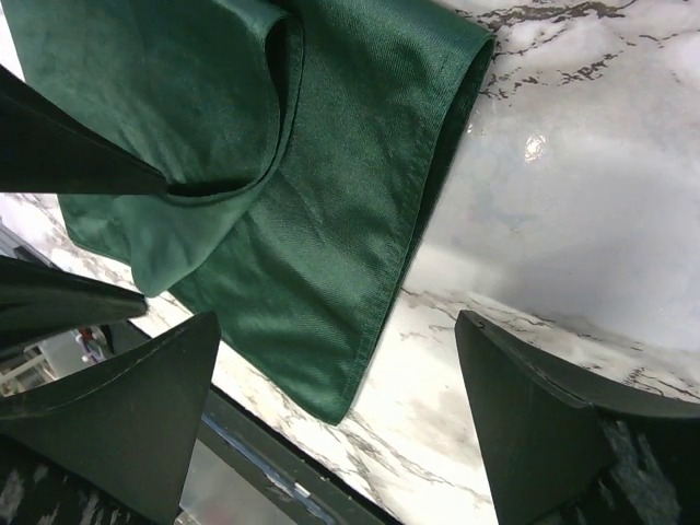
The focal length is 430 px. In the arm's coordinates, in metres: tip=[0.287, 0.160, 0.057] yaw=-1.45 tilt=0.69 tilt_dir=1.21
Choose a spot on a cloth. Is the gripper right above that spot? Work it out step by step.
Cloth: at (300, 123)
Going straight down, the gripper lands at: (398, 267)
Error right in the picture ≈ -0.046 m
Error up in the picture ≈ 0.052 m
Picture right, in the arm's axes = (cos(yaw), sin(yaw)) = (cos(-1.45), sin(-1.45)) = (0.121, -0.993)
Picture up, in the arm's axes = (-sin(yaw), cos(yaw)) = (0.993, 0.121)
Move = error right × picture right + error up × picture up = -0.046 × (0.121, -0.993) + 0.052 × (0.993, 0.121) = (0.046, 0.052) m
Goal = tip + move = (0.287, 0.160) + (0.046, 0.052) = (0.333, 0.212) m
Distance to move = √(0.046² + 0.052²) = 0.069 m
Lined up (within 0.02 m)? 0.069 ≥ 0.02, so no
